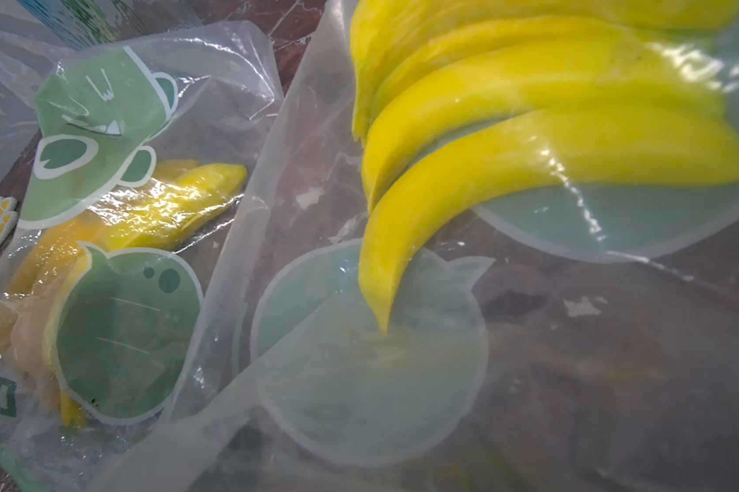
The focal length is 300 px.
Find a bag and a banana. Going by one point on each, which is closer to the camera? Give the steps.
Bag: at (157, 110), depth ≈ 21.8 cm
Banana: at (575, 69), depth ≈ 11.5 cm
Depths: 11.5 < 21.8
Closer: banana
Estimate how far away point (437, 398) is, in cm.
12.9
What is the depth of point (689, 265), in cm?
11.2
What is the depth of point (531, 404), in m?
0.116
